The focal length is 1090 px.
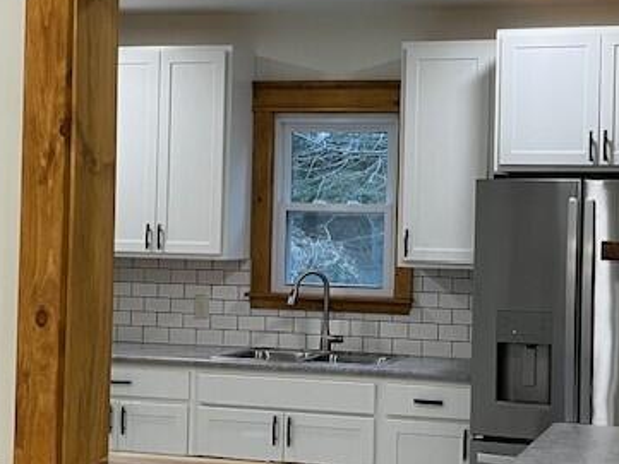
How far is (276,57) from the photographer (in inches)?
210

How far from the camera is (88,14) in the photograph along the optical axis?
6.44ft

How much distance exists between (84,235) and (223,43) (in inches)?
140

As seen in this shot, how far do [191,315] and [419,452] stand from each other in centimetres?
148

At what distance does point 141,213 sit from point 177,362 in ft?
2.57

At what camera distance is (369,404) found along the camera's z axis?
4581 millimetres

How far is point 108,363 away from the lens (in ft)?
6.74

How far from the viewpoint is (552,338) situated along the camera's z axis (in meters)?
4.13

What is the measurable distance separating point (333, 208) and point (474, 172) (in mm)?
902

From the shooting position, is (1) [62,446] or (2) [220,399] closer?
(1) [62,446]

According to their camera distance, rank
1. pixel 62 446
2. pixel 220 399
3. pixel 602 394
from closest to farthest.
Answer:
pixel 62 446 < pixel 602 394 < pixel 220 399

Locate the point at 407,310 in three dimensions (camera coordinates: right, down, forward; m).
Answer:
(0.46, 0.37, 5.08)

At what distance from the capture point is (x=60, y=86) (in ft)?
6.28

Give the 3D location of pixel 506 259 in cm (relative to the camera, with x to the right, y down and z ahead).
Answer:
(77, 11, 424)

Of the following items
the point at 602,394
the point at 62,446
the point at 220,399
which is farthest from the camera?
the point at 220,399

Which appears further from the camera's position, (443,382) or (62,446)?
(443,382)

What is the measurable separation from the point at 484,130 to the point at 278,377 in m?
1.38

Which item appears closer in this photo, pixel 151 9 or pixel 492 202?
pixel 492 202

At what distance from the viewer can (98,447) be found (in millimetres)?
2024

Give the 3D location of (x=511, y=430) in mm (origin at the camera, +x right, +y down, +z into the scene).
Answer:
(788, 775, 4231)

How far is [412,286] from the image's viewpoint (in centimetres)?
508

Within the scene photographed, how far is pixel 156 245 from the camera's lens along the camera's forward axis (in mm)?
5179

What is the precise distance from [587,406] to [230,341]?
1.94 metres
